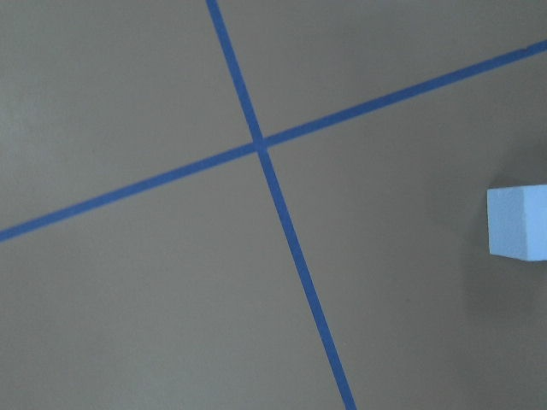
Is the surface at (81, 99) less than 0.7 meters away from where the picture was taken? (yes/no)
Yes.
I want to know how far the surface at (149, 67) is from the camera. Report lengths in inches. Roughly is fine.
Around 15 inches.
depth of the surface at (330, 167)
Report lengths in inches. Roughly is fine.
Around 15 inches.
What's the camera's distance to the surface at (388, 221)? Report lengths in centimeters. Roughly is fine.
Around 37 centimeters.
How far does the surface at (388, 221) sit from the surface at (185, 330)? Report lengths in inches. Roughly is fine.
Around 9 inches.
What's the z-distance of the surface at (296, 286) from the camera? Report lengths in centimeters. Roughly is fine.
Around 37 centimeters.
